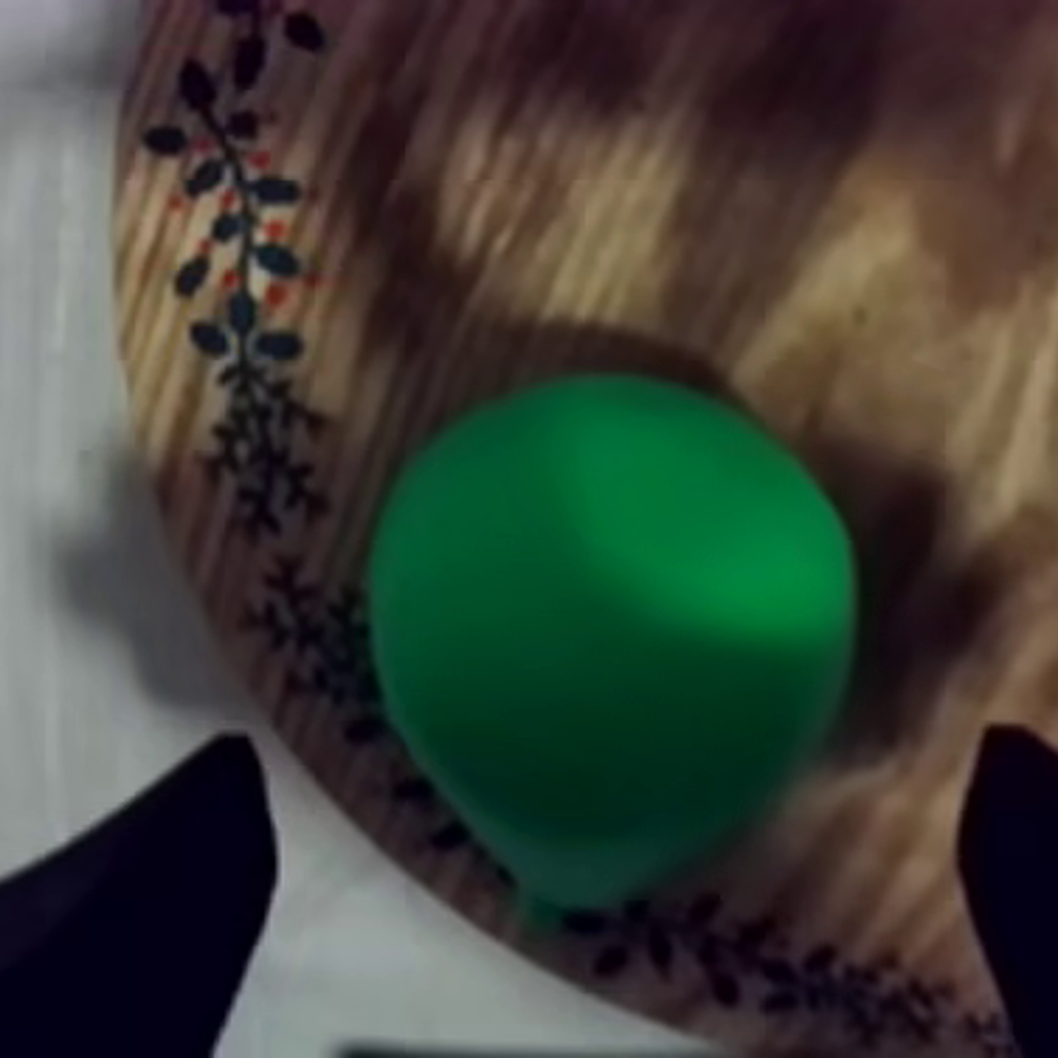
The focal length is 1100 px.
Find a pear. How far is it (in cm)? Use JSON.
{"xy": [614, 634], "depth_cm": 12.8}
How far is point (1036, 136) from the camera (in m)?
0.157
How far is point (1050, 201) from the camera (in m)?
0.160
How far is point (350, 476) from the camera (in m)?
0.171
